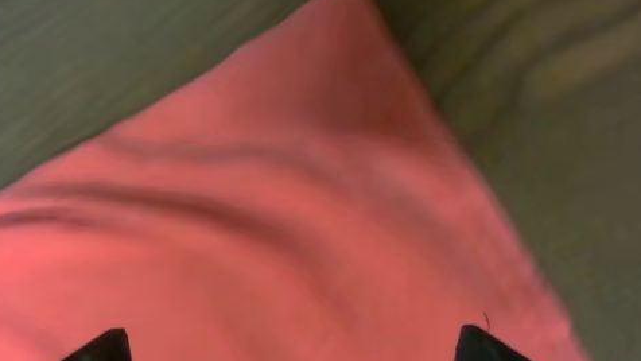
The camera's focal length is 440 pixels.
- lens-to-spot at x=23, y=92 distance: 10.9 inches
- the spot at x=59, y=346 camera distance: 9.8 inches
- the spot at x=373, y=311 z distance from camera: 8.7 inches
